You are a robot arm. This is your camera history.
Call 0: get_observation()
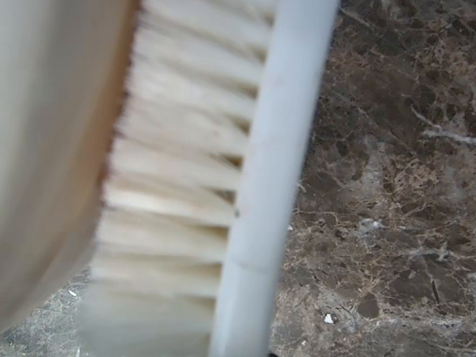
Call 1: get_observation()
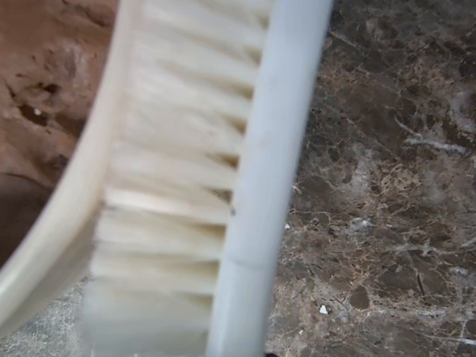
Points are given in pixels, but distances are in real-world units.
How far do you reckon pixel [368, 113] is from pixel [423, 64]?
5.5 cm.
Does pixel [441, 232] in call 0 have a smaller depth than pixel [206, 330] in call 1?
No.
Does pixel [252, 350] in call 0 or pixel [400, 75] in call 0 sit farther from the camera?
Pixel [400, 75] in call 0.
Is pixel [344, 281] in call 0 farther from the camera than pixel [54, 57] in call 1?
Yes.
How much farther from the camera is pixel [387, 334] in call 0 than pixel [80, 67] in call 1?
10.3 cm.
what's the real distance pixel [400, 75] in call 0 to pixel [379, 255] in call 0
11.7 cm.
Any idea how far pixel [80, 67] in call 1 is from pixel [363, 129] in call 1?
19.7 cm.
